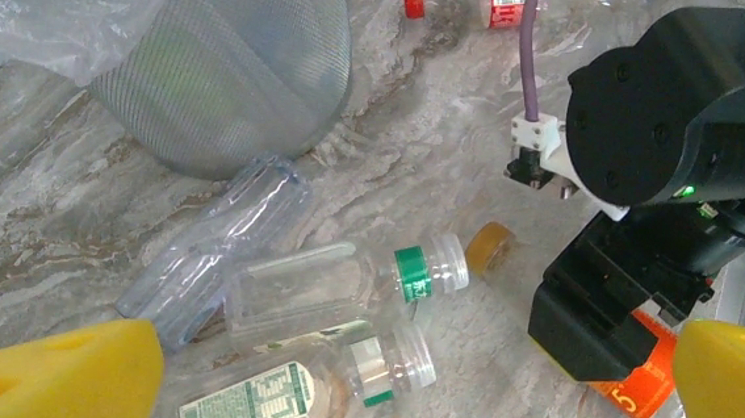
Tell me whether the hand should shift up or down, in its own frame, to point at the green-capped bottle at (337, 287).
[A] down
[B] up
A
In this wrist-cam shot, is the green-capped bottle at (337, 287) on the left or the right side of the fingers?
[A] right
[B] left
B
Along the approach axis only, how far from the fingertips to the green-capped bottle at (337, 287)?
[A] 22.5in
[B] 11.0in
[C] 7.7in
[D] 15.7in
C
